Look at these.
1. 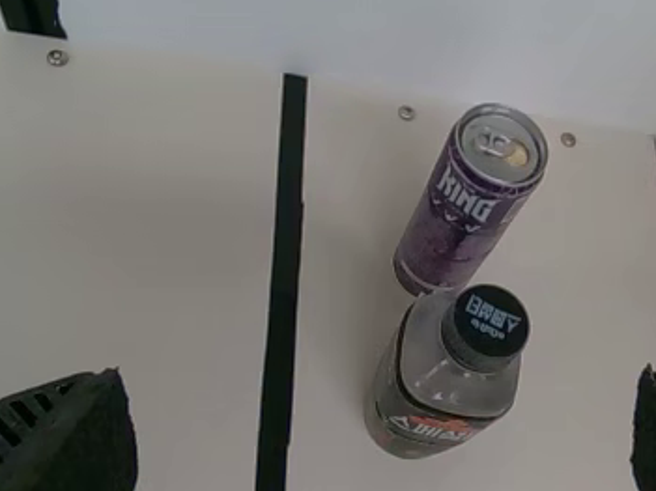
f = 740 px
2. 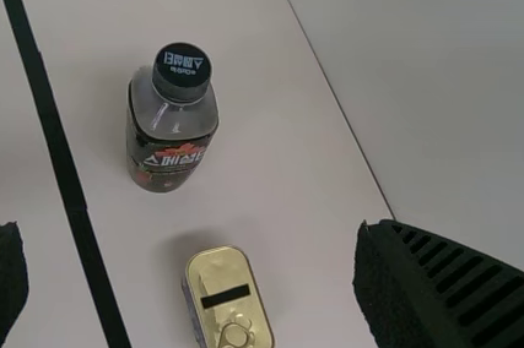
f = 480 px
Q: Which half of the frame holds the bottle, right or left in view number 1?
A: right
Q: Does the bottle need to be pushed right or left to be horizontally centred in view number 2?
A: right
